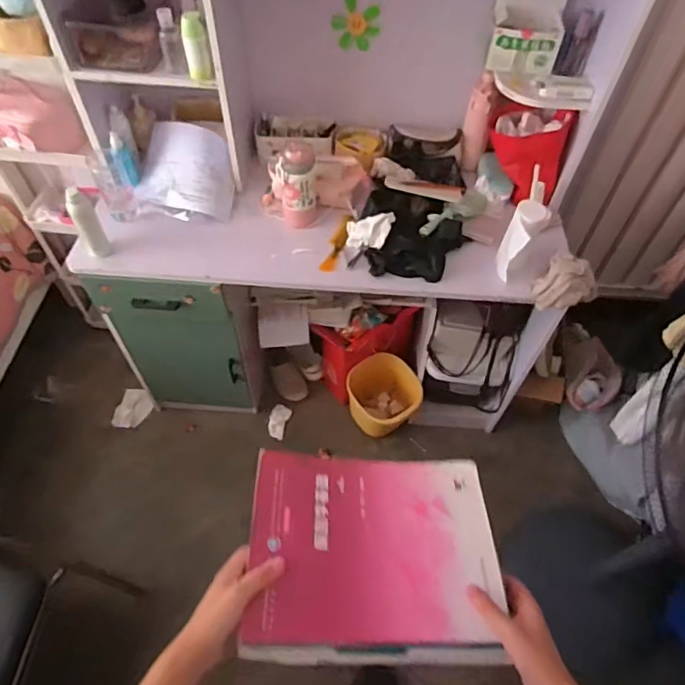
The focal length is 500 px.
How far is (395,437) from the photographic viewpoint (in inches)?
64.17

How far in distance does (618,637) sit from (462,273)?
1078 millimetres

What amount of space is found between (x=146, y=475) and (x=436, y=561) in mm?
1395

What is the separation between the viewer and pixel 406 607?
0.53 meters

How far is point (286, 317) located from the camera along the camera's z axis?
1464mm

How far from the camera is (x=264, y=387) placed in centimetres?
174.0

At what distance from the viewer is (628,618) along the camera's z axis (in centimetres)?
132.4

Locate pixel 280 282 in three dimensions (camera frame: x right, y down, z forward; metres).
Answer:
(-0.140, -0.136, 1.140)

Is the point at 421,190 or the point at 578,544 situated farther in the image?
the point at 578,544

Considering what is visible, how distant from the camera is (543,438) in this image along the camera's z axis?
158.1 centimetres

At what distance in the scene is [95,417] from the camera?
173.3cm

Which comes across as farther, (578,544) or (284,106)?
(578,544)

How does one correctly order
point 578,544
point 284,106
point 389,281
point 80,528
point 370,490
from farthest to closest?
point 80,528 > point 578,544 > point 284,106 > point 389,281 > point 370,490

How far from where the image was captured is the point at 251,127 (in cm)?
130.1

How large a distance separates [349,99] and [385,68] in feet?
0.38

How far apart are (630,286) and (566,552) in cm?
86.6

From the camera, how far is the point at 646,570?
1285 mm

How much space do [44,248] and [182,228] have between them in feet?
2.10

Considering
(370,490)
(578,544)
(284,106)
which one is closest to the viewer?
(370,490)

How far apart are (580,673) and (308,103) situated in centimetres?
170.9

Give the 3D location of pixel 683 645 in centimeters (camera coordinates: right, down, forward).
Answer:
(82.3, 73.0, 119.7)

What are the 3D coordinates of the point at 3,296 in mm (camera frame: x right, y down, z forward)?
(-1000, -136, 1492)

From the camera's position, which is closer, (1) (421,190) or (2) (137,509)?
(1) (421,190)
